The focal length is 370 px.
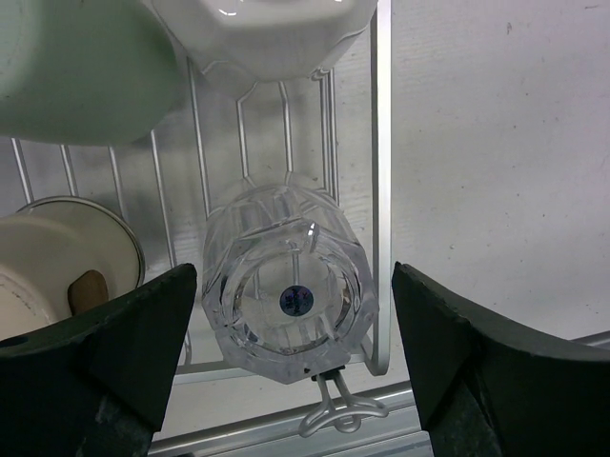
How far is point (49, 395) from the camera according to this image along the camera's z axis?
69 mm

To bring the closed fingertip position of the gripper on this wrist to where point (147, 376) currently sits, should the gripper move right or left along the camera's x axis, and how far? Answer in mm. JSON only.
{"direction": "left", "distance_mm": 41}

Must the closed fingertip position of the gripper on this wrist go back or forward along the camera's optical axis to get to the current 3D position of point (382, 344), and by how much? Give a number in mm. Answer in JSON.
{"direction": "forward", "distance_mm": 46}

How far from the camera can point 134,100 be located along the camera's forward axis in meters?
0.153

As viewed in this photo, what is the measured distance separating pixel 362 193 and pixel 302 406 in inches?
7.35

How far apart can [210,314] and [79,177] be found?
0.546 ft

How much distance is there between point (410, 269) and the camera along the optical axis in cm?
13.8

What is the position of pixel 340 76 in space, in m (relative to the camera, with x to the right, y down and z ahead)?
(0.020, -0.104, 0.249)

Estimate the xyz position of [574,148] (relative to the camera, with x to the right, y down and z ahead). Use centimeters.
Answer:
(20.6, -6.5, 28.8)

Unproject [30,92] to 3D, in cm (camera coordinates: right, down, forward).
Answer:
(-7.7, -3.8, 10.1)

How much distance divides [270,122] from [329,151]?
4.5cm

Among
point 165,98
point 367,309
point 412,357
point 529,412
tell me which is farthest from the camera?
point 165,98

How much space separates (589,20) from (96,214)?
1.150ft

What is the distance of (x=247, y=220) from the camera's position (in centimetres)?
14.9

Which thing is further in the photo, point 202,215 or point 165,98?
point 202,215

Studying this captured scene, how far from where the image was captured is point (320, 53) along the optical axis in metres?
0.114

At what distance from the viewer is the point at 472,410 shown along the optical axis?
3.09 inches

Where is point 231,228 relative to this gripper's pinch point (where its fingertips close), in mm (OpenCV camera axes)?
(-25, -25, 6)

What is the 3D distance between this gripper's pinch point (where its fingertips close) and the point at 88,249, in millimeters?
97

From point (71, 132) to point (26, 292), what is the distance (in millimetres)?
60

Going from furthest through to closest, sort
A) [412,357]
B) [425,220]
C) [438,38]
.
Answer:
[425,220], [438,38], [412,357]

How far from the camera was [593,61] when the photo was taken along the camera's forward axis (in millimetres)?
272

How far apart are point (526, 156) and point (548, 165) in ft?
0.070

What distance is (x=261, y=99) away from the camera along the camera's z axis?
24.6cm

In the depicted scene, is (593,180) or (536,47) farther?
(593,180)

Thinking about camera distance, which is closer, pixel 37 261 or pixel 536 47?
pixel 37 261

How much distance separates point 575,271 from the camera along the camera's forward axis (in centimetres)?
31.8
